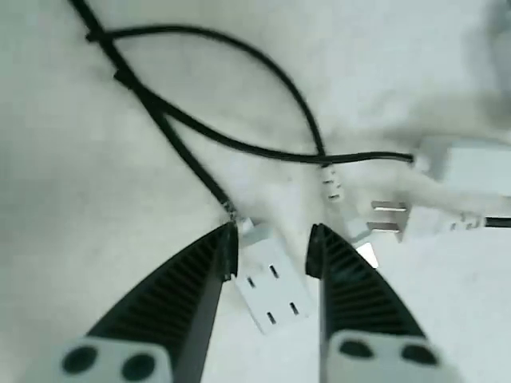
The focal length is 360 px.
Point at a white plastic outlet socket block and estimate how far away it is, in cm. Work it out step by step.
Pixel: (272, 287)
Edges: (245, 233), (289, 322)
Apparent size = √((289 - 245)² + (322 - 233)²) = 99 px
Real size ≈ 4.7 cm
Depth = focal length · real size / apparent size = 360 · 4.7 / 99 = 17.1 cm
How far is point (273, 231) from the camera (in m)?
0.170
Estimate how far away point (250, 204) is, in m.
0.180
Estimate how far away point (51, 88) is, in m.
0.160
